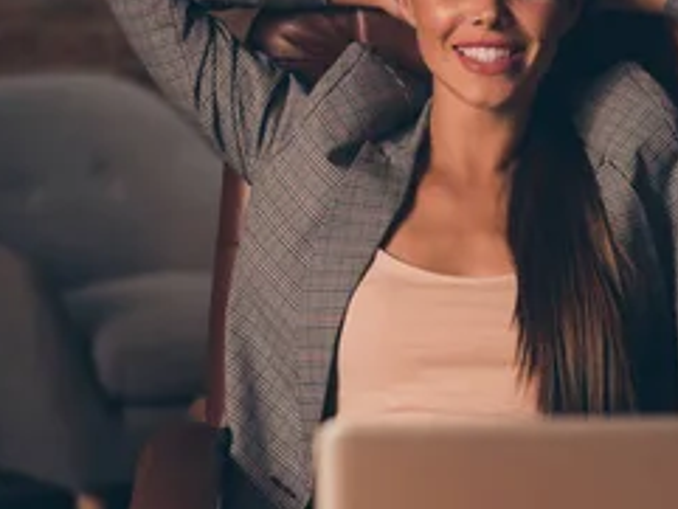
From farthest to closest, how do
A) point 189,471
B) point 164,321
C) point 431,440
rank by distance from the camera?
point 164,321, point 189,471, point 431,440

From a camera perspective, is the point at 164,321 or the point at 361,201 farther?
the point at 164,321

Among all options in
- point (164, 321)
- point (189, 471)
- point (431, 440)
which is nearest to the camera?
point (431, 440)

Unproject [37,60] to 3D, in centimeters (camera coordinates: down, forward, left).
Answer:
(-42, 486, 65)

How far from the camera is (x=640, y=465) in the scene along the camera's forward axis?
113 centimetres

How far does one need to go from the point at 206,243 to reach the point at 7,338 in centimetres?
63

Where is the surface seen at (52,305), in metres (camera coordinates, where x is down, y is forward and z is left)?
(0.09, 3.81, 0.48)

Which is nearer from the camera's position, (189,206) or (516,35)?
(516,35)

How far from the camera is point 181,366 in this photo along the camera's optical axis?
3.80 m

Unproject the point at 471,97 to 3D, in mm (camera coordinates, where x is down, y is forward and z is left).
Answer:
(-155, 2166, -129)

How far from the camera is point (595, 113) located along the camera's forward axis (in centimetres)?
220

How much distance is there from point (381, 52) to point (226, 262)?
28 centimetres

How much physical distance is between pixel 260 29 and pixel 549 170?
38 cm

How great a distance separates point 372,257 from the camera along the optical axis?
86.7 inches

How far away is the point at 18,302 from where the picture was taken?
382cm

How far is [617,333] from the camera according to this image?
6.96ft

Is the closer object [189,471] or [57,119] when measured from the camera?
[189,471]

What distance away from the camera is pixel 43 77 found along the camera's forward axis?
4.48 m

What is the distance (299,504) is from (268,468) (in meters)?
0.06

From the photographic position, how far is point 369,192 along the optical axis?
87.1 inches

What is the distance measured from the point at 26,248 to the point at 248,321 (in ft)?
6.82

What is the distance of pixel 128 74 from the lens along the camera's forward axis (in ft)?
16.0

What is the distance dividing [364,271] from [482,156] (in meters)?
0.17
